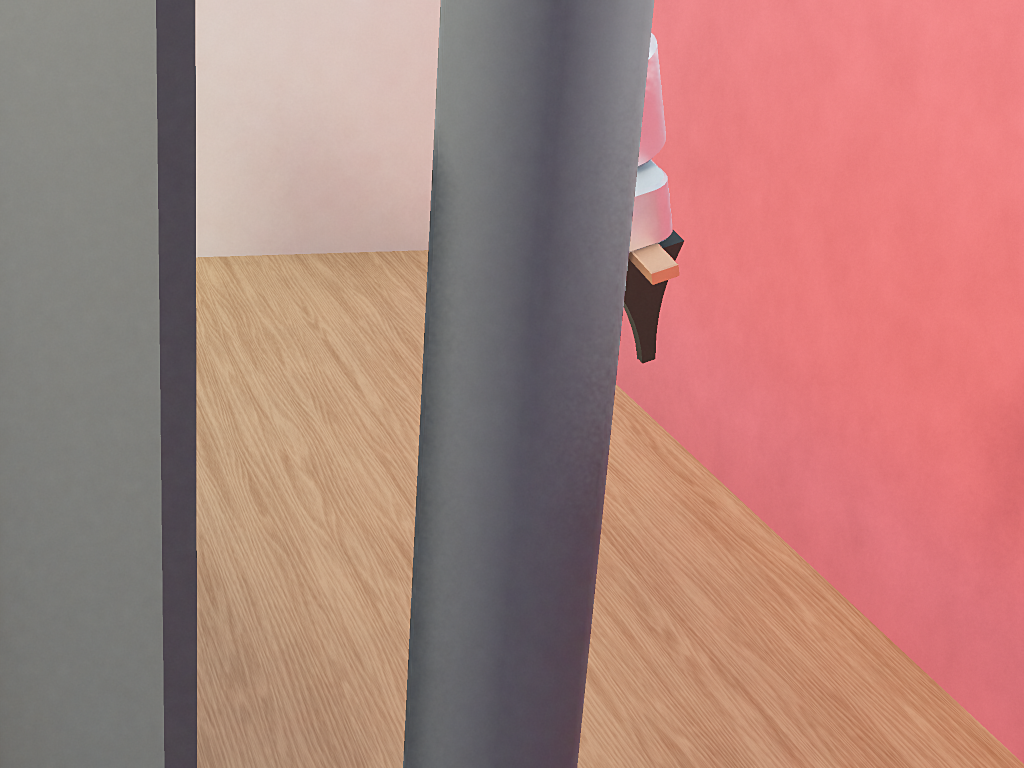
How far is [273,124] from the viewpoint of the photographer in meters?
1.59

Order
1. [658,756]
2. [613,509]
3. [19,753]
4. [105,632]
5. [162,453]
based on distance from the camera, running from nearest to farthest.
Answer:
[162,453] < [105,632] < [19,753] < [658,756] < [613,509]

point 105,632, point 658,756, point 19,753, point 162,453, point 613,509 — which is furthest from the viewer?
point 613,509

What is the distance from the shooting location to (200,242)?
5.299 ft

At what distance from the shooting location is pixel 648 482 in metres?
1.18

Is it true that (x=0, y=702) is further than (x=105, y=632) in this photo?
Yes

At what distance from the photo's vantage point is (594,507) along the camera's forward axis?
1.160ft

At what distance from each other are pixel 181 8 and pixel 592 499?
0.14 meters

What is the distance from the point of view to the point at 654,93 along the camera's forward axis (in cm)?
60.9

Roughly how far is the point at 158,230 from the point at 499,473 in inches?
3.48

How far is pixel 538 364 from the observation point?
12.94 inches

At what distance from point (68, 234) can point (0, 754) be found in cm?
28.8

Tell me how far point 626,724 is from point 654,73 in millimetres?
408

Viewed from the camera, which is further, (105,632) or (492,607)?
(105,632)

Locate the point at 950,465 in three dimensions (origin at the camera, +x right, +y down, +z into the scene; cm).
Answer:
(30.7, 5.7, 109.3)

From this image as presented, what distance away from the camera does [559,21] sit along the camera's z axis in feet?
0.99

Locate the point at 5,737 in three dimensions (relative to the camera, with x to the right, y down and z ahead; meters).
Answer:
(-0.191, 0.133, 0.588)

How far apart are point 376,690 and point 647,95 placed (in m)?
0.42

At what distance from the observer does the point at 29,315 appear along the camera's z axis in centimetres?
45.5

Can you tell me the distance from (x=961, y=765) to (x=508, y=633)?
1.904ft

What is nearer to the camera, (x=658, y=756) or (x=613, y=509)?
(x=658, y=756)

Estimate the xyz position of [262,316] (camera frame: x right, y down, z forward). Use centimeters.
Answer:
(-23.4, -6.3, 146.3)

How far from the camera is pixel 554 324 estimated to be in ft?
1.07
